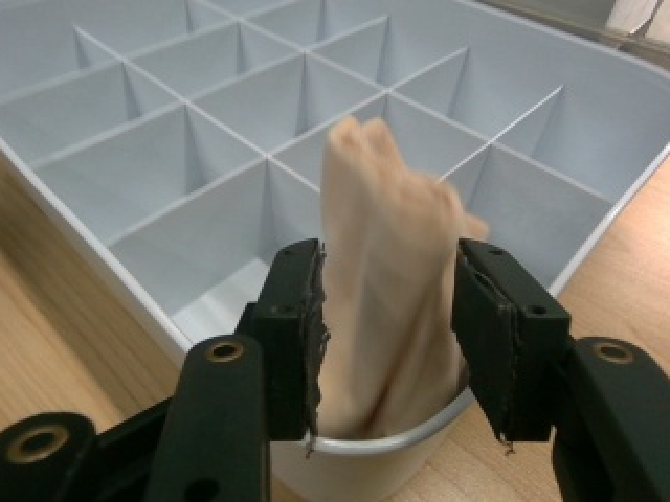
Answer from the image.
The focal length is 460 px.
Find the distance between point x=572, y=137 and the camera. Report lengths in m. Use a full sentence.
The depth of point x=572, y=137 is 0.25 m.

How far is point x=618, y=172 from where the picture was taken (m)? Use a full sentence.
The z-distance from the camera to point x=618, y=172 is 0.24 m.

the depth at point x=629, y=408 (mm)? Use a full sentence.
The camera is separated from point x=629, y=408 by 55 mm.

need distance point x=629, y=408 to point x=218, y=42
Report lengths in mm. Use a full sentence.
A straight line from point x=629, y=408 to point x=218, y=42 would be 300 mm long.

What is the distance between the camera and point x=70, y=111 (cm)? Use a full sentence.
The distance between the lens and point x=70, y=111 is 25 cm.

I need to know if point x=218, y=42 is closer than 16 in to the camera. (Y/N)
Y

